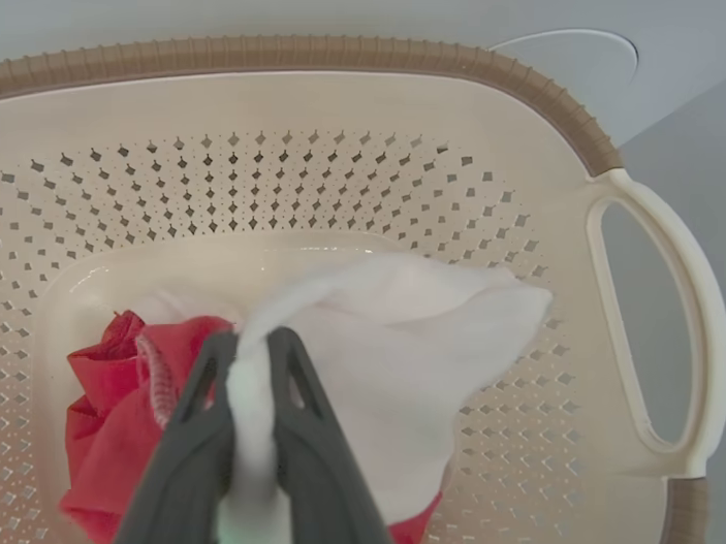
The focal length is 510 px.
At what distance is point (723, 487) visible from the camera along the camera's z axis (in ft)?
1.405

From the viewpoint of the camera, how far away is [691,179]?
482mm

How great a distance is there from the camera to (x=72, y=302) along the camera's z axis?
25.9 cm

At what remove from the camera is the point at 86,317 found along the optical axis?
0.261 meters

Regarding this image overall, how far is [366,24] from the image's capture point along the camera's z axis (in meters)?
0.259

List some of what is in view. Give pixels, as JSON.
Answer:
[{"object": "basket", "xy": [229, 61]}, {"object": "clothes", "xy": [395, 350]}]
